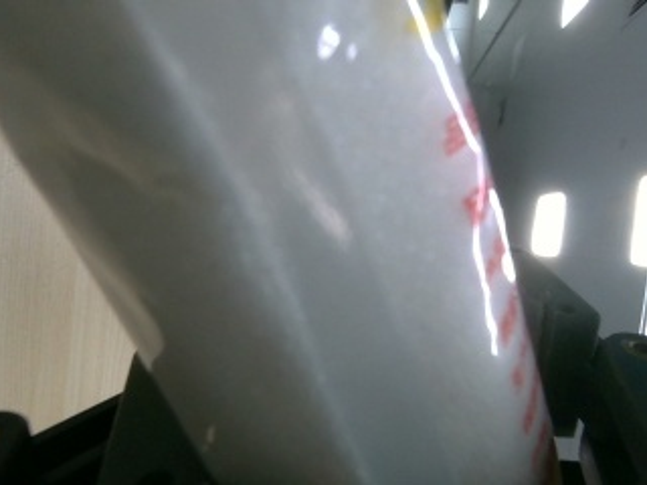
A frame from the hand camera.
Along the camera's viewing axis, the point at (381, 134) is 4.8 centimeters out.
The scene depth at the point at (17, 253) is 19.5 centimeters.
From where the picture was taken, the point at (77, 346) is about 24.2 centimeters away.
Seen from the camera, of the point at (27, 397) and the point at (180, 148) the further one is the point at (27, 397).
The point at (69, 411) is at a depth of 24.0 centimeters.
The point at (5, 243) is at a depth of 18.8 centimeters.
The 3D distance between the point at (180, 148) and the point at (381, 134) comes to 2.1 centimeters.
